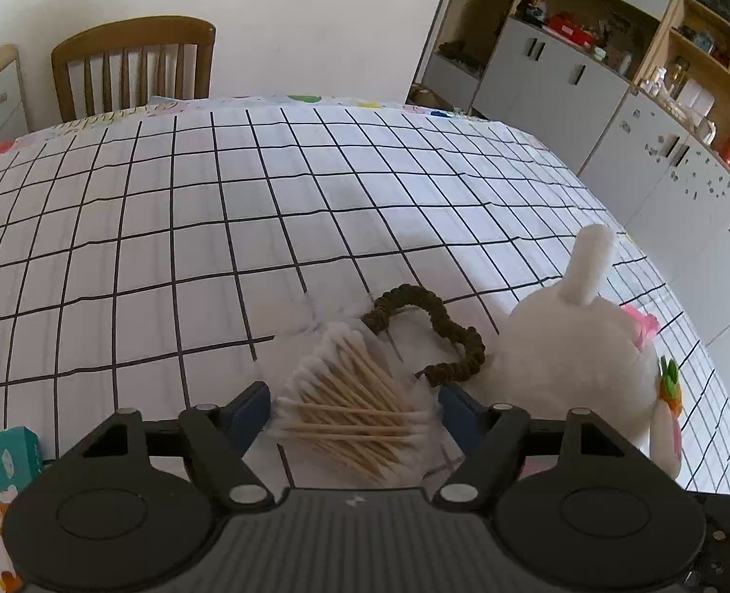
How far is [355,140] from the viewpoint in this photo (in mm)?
341

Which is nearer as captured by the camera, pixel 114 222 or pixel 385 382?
pixel 385 382

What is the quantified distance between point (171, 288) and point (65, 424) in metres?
0.101

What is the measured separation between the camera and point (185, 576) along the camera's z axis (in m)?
0.035

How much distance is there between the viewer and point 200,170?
0.259m

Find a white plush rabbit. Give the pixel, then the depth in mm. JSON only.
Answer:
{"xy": [573, 360], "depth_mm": 142}

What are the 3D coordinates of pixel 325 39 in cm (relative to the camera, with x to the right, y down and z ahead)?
(-11.4, -79.4, 89.6)

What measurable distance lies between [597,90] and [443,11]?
1.475m

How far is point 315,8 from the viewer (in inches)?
31.35

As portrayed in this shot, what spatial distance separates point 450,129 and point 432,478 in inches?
16.43

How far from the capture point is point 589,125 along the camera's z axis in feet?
5.211

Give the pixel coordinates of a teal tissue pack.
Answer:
(14, 458)

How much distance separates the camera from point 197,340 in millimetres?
175

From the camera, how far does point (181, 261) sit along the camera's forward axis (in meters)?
0.202

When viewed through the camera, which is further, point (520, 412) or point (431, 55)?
point (431, 55)

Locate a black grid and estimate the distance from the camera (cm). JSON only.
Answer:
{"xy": [214, 222], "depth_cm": 22.8}

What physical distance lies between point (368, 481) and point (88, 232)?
0.240 metres

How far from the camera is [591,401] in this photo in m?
0.131

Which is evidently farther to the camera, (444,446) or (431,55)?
(431,55)

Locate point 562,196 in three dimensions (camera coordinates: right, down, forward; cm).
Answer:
(25.9, -13.2, 40.8)

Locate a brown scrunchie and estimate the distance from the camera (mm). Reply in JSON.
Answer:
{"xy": [434, 332], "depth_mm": 218}

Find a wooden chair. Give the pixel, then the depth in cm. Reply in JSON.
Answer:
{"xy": [134, 34], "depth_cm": 55.2}
